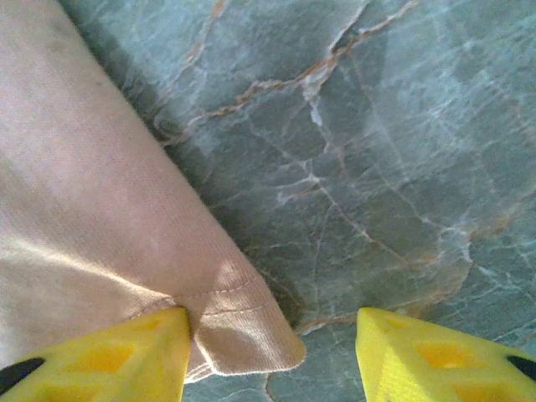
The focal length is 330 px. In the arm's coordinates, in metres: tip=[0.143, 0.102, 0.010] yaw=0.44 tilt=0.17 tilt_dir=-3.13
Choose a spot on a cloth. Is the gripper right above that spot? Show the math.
Cloth: pixel (110, 240)
Going straight down, the gripper lands at: (272, 321)
Offset right in the picture: about -0.040 m
Offset up in the picture: about 0.027 m
Picture right, in the arm's axes = (cos(yaw), sin(yaw)) = (cos(0.44), sin(0.44)) = (0.905, 0.426)
Picture up, in the arm's axes = (-sin(yaw), cos(yaw)) = (-0.426, 0.905)
Move = offset right * picture right + offset up * picture up = -0.040 * (0.905, 0.426) + 0.027 * (-0.426, 0.905) = (-0.048, 0.007) m
New position = tip + move = (0.143, 0.102) + (-0.048, 0.007) = (0.095, 0.109) m
Distance to move = sqrt((-0.048)^2 + 0.007^2) = 0.049 m
Lined up (within 0.02 m)? 0.049 >= 0.02, so no
